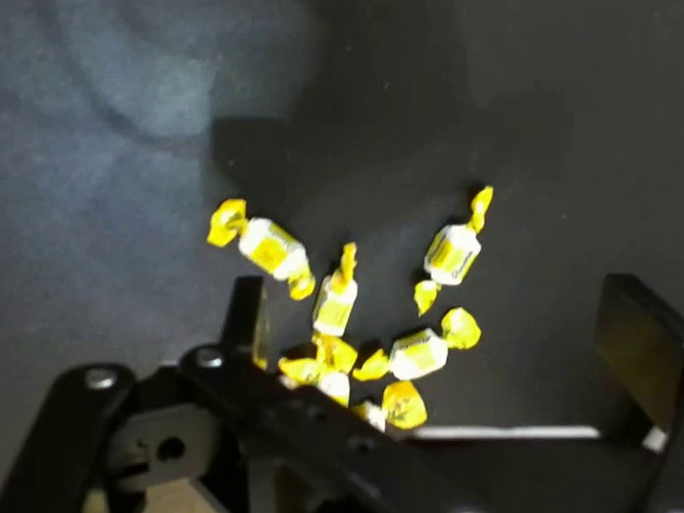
Input: Verify: the point at (142, 297) has smaller depth from the camera than the point at (75, 449). Answer yes or no.
Output: No
Input: Which is nearest the camera out of the point at (529, 319) and the point at (242, 128)?
Output: I'd say the point at (242, 128).
Input: What's the distance from my viewpoint to the candy near (452, 253)?
Output: Roughly 0.261 m.
